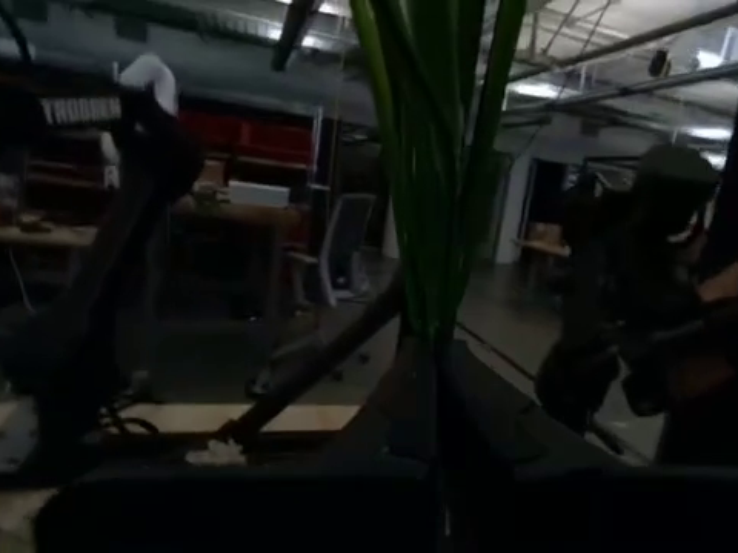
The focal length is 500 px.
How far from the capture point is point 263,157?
3830mm

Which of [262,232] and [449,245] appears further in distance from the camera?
[262,232]

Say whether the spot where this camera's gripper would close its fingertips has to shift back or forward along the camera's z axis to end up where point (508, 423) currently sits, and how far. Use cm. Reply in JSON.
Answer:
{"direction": "back", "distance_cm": 4.1}

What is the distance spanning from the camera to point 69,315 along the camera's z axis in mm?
511

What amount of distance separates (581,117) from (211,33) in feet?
11.30

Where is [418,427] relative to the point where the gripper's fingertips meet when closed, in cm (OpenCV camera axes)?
(-0.9, 0.0, -4.2)

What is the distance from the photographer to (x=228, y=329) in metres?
3.12

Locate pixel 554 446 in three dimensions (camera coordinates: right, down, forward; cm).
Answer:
(2.3, 2.1, 6.1)

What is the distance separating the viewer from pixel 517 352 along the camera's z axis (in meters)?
3.73

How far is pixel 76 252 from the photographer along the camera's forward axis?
2.58m

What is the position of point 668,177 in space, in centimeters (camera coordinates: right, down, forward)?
(23.7, -7.9, 38.1)

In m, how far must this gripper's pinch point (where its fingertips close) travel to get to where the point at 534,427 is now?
0.04

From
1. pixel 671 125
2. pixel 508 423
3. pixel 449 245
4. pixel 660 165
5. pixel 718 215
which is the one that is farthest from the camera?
pixel 671 125

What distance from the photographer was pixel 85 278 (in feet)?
1.75

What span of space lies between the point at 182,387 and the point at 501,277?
3518 mm

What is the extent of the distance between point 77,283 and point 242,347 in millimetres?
2729

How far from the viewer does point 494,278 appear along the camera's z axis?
5.29 m

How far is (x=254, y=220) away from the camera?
2.56m

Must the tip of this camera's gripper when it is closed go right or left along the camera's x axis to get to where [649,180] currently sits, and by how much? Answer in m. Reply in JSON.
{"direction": "right", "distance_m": 0.212}

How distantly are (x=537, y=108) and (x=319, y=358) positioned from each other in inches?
190.26

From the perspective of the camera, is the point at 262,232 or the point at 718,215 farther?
the point at 262,232

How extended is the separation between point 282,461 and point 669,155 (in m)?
0.50

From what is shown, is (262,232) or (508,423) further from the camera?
(262,232)

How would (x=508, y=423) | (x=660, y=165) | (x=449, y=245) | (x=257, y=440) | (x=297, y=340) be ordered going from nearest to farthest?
(x=508, y=423) → (x=449, y=245) → (x=660, y=165) → (x=257, y=440) → (x=297, y=340)

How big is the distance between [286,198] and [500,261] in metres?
3.05

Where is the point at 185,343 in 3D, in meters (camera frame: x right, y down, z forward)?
(-1.107, 0.406, 3.064)

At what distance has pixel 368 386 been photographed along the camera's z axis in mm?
3135
